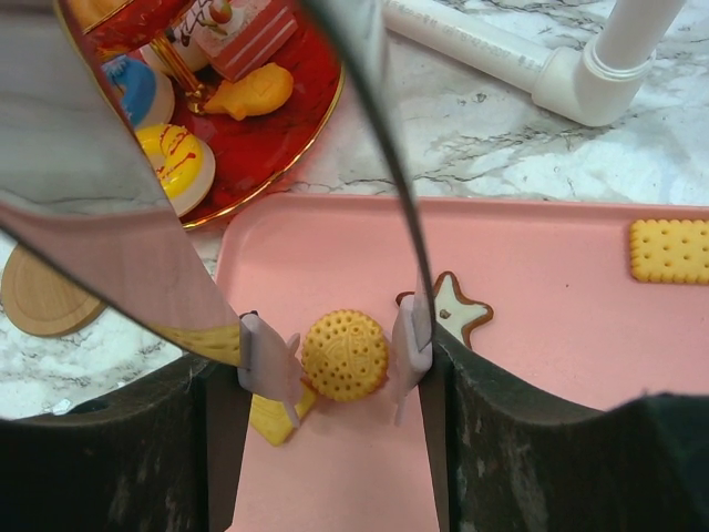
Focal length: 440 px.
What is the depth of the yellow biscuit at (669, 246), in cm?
23.1
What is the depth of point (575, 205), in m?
0.235
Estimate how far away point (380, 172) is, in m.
0.276
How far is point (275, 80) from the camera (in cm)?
28.9
